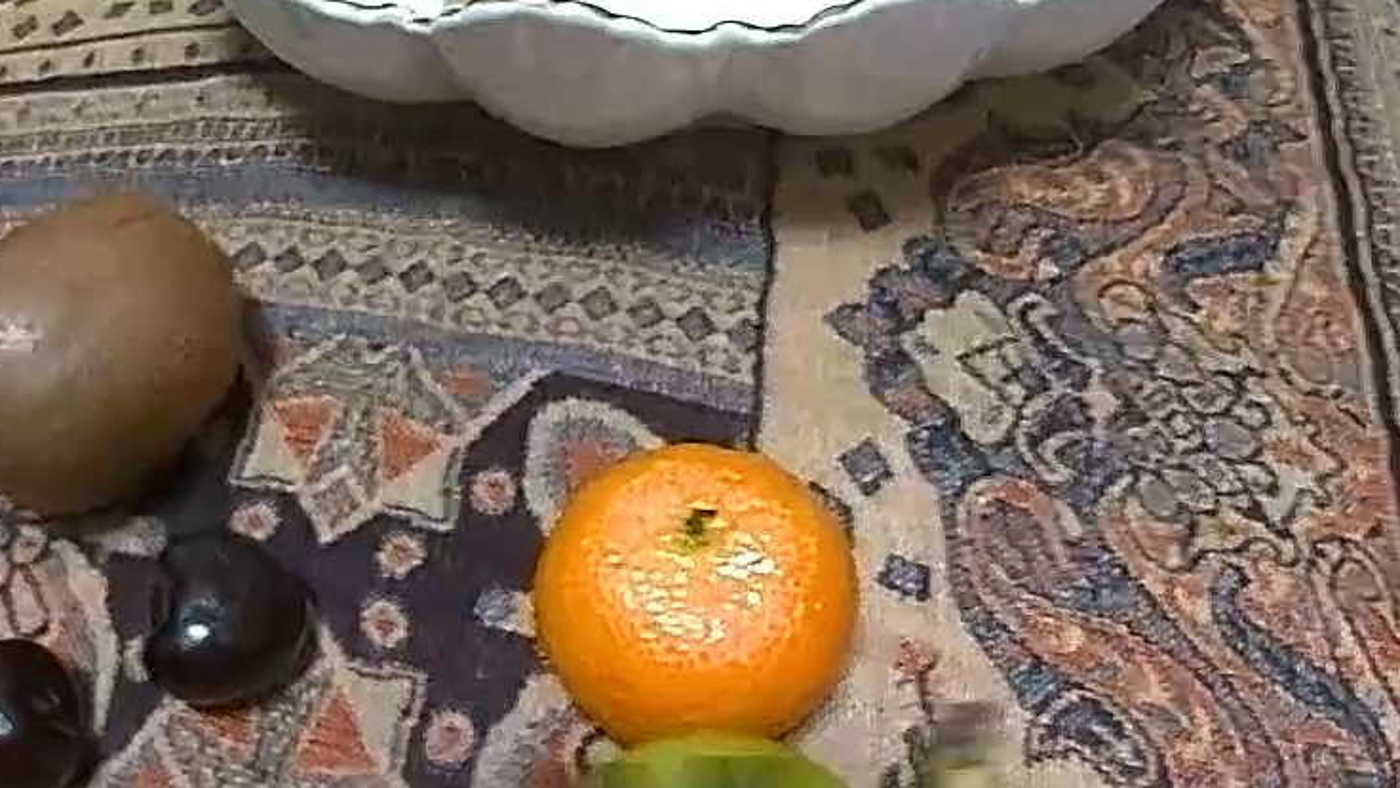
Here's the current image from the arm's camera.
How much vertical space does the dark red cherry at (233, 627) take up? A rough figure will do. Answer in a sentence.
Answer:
I'd say 0.02m.
